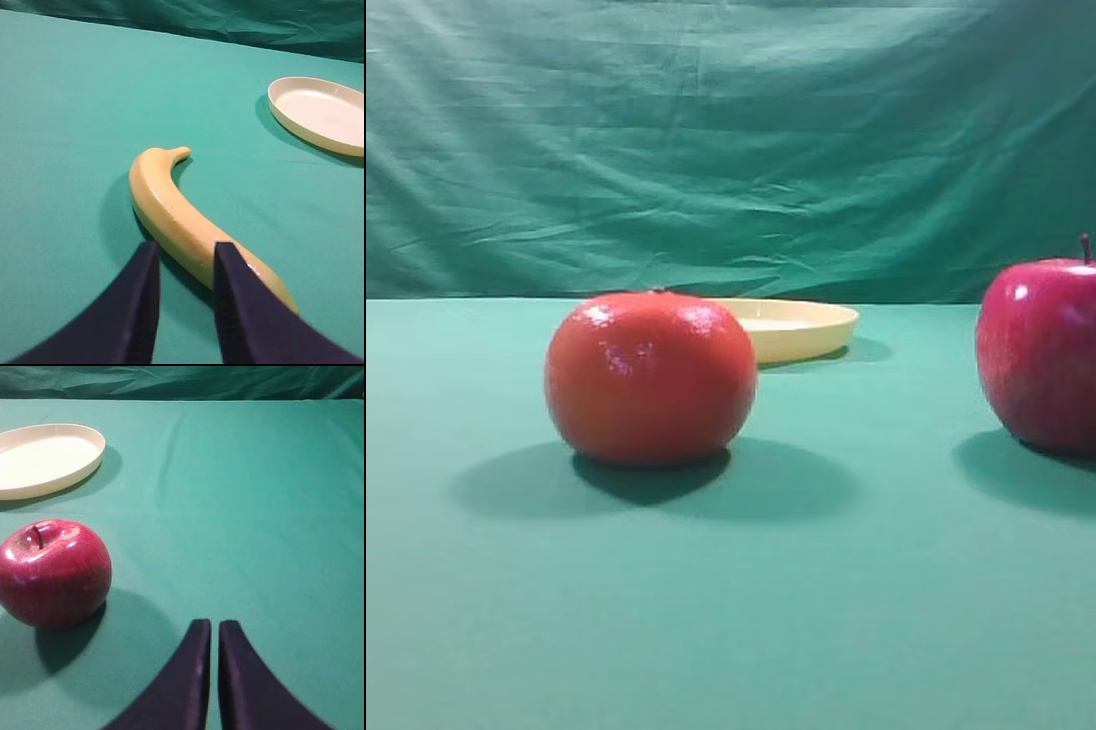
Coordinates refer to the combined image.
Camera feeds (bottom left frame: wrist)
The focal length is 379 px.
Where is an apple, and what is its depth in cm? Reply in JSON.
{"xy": [50, 571], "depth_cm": 24.3}
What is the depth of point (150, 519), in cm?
39.5
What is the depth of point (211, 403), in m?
0.672
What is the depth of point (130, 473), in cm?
47.4
